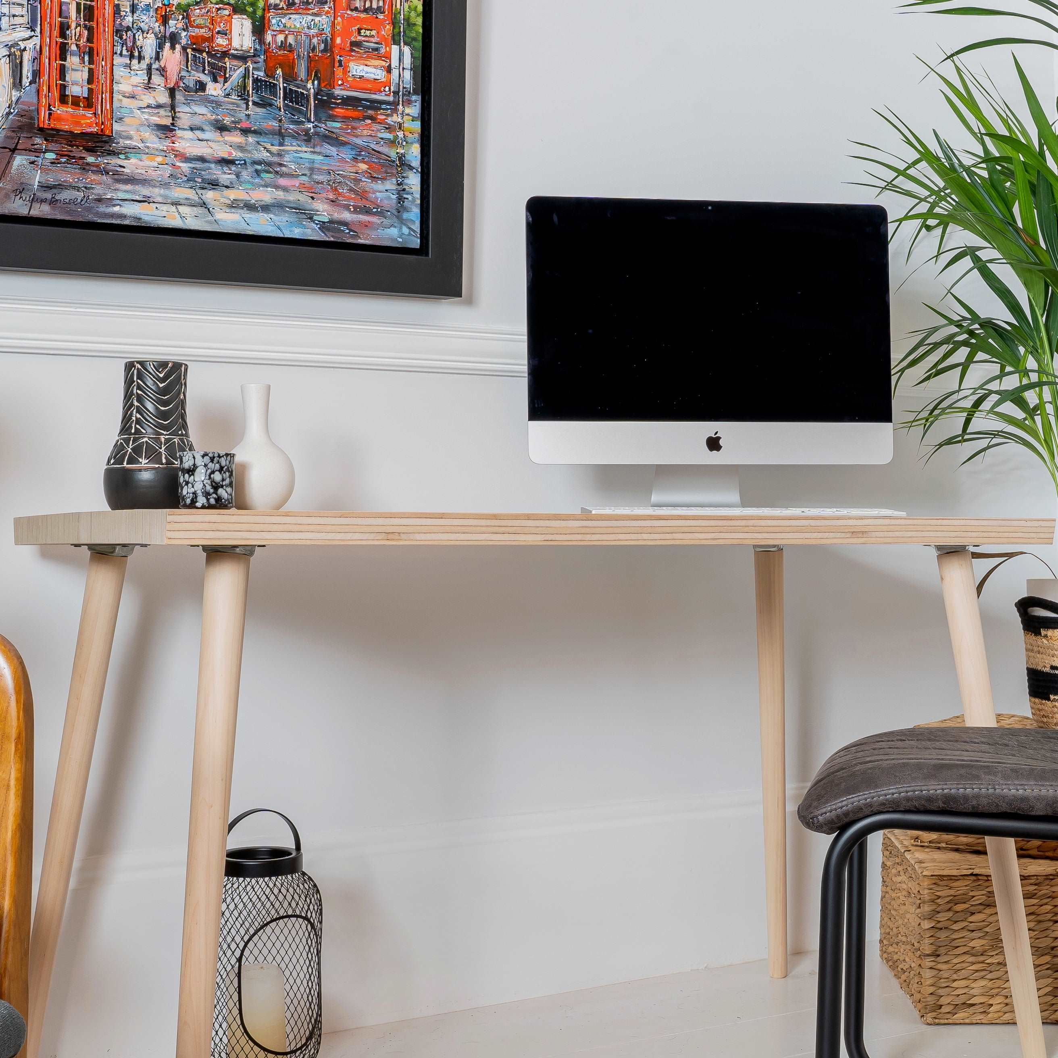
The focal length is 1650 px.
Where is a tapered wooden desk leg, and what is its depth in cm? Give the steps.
Pixel: (772, 744)
Edge pixels: (769, 550), (779, 975)
Size in the image = √((779 − 769)² + (975 − 550)²) = 425 px
True size ≈ 69.2 cm
Depth = focal length × true size ÷ size in the image = 1650 × 69.2 ÷ 425 = 268.7 cm
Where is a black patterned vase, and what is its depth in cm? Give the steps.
Pixel: (149, 437)
Edge pixels: (136, 508), (162, 360)
Size in the image = √((162 − 136)² + (508 − 360)²) = 150 px
True size ≈ 20.2 cm
Depth = focal length × true size ÷ size in the image = 1650 × 20.2 ÷ 150 = 222.2 cm
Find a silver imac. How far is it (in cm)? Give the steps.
Pixel: (708, 336)
Edge pixels: (530, 330), (889, 346)
Size in the image = √((889 − 530)² + (346 − 330)²) = 359 px
True size ≈ 54.3 cm
Depth = focal length × true size ÷ size in the image = 1650 × 54.3 ÷ 359 = 249.6 cm
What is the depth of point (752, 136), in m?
2.826
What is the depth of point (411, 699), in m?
2.612
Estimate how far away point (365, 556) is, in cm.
258.6
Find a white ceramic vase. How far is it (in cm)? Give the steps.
Pixel: (260, 457)
Edge pixels: (253, 382), (265, 510)
Size in the image = √((265 − 253)² + (510 − 382)²) = 129 px
True size ≈ 17.6 cm
Depth = focal length × true size ÷ size in the image = 1650 × 17.6 ÷ 129 = 225.1 cm
